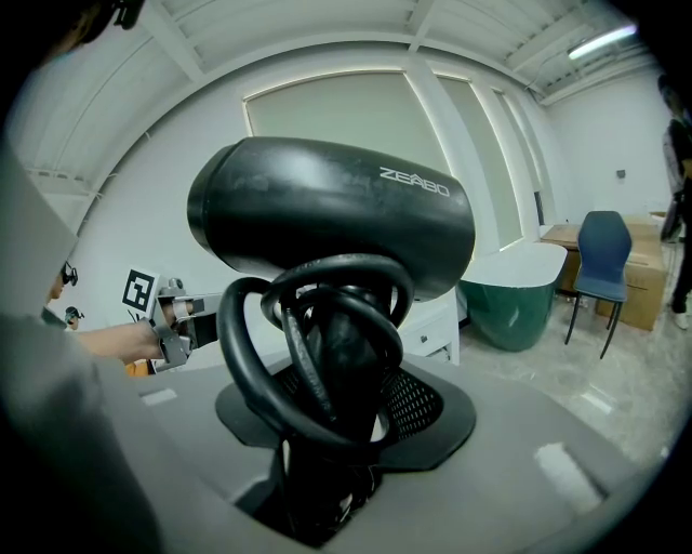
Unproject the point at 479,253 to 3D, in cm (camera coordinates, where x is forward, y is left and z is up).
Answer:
(124.6, -120.4, 17.8)

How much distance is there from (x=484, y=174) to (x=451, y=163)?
1.043 ft

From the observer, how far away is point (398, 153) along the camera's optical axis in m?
1.12

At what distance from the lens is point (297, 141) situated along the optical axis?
0.08m

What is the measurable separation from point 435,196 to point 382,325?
3.33 inches

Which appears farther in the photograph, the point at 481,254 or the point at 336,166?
the point at 481,254

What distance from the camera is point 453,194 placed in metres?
0.09

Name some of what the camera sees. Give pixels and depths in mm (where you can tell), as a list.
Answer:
- barrel (336,216): 81 mm
- black cord (304,359)

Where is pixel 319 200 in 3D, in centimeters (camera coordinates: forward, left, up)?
(7.8, 1.4, 3.7)

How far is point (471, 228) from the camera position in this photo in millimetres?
94

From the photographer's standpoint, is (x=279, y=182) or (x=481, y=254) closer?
(x=279, y=182)

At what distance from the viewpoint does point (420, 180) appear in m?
0.09

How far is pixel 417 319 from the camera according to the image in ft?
2.06

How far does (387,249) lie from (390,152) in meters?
1.44

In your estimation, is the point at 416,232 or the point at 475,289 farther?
the point at 475,289

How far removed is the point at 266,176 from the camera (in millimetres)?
72

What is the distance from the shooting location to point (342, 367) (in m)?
0.09

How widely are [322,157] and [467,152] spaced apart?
5.516 feet
